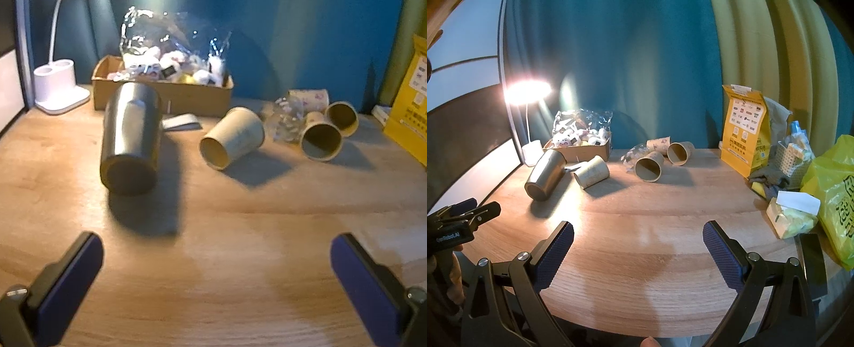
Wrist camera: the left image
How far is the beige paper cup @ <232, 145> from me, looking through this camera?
about 14.3 inches
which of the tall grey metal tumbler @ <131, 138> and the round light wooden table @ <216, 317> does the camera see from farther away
the tall grey metal tumbler
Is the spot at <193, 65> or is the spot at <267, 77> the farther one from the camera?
the spot at <267, 77>
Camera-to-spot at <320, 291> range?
about 10.1 inches
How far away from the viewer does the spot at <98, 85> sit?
about 17.1 inches
